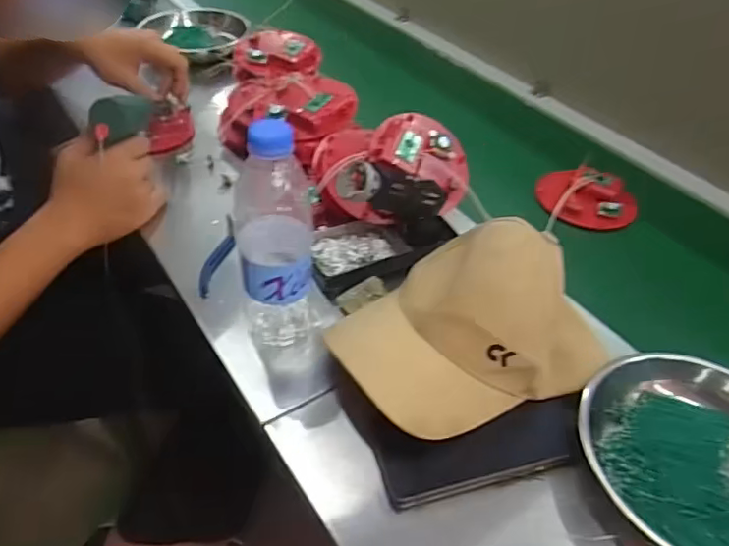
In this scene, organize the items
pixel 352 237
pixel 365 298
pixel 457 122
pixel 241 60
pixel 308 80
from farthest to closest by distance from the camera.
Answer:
1. pixel 457 122
2. pixel 241 60
3. pixel 308 80
4. pixel 352 237
5. pixel 365 298

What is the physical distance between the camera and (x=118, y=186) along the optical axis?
0.599m

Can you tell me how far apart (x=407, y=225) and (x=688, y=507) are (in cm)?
35.6

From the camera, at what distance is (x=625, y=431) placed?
47.3 centimetres

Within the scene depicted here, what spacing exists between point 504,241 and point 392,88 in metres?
0.603

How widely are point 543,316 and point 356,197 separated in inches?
8.05

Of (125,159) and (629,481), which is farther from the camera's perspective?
(125,159)

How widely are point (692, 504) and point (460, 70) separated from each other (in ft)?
2.487

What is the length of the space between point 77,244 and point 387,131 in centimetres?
35.2

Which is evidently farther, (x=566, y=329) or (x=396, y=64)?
(x=396, y=64)

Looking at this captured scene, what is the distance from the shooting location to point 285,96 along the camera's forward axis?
2.362 feet

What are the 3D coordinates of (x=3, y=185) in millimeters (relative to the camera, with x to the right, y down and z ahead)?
(-431, -105, 685)

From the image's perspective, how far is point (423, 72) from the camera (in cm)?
100.5

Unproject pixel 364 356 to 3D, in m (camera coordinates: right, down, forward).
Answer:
(0.000, 0.068, 0.463)

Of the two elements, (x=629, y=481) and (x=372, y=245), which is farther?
(x=372, y=245)

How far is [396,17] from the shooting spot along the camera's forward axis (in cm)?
111.2

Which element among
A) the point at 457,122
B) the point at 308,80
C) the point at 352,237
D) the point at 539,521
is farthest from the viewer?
the point at 457,122

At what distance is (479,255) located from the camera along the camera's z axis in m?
0.498

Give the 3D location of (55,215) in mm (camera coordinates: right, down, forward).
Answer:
(-314, -58, 583)

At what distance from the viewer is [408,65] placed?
102.6cm

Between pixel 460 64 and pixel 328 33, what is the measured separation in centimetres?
28.4

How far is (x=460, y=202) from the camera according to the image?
65.8 cm

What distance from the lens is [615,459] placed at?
45.3cm
